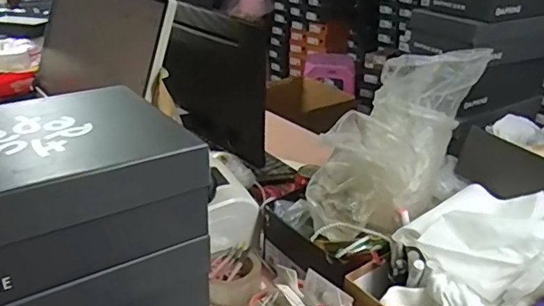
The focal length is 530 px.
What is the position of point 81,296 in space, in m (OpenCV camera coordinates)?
(-0.196, 0.148, 0.541)

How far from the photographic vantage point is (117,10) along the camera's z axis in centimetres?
136.6

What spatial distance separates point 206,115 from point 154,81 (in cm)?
30.0

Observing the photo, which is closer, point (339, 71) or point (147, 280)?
point (147, 280)

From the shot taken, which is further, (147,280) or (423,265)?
(423,265)

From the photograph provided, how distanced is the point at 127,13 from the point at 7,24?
0.477 m

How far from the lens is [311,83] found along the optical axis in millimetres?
2568

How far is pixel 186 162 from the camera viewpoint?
1.829ft

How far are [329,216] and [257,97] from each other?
0.406 m

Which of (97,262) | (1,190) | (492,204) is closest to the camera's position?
(1,190)

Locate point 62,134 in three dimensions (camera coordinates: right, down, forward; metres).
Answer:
(-0.229, -0.020, 0.576)

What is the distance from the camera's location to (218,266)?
0.866m

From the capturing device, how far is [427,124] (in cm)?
83.5

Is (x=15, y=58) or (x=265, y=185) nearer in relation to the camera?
(x=265, y=185)

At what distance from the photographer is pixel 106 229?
1.731 feet

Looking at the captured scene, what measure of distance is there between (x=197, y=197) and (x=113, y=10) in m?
0.947

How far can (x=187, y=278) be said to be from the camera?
60.6 cm

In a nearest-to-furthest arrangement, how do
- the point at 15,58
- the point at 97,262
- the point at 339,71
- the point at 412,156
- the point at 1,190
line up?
1. the point at 1,190
2. the point at 97,262
3. the point at 412,156
4. the point at 15,58
5. the point at 339,71

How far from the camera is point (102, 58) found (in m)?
1.490

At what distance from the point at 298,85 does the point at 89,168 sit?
2109 millimetres

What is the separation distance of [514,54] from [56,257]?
3.200ft

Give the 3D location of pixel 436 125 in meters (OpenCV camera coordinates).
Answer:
(0.264, -0.044, 0.841)

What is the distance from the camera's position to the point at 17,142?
1.800 feet
